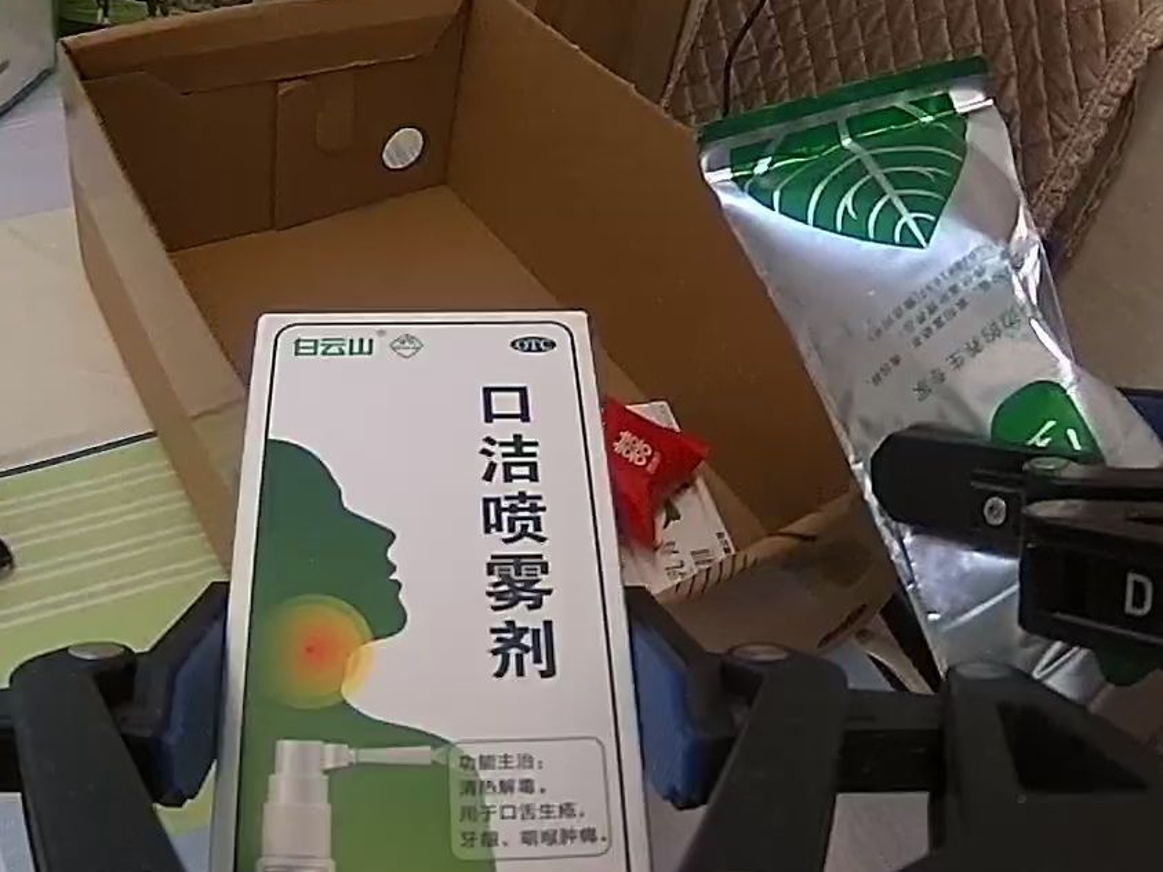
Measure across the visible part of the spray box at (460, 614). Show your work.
True span ~ 5.2 cm
Edges: (230, 610), (625, 617)
Apparent span = sqrt((625 - 230)**2 + (617 - 610)**2) = 395 px
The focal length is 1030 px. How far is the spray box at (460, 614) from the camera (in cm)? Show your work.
Distance = focal length * true span / apparent span = 1030 * 5.2 / 395 = 13.6 cm
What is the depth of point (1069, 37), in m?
0.597
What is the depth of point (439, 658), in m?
0.128
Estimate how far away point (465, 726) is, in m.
0.122
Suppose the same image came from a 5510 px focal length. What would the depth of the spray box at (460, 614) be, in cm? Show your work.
Distance = focal length * true span / apparent span = 5510 * 5.2 / 395 = 72.5 cm
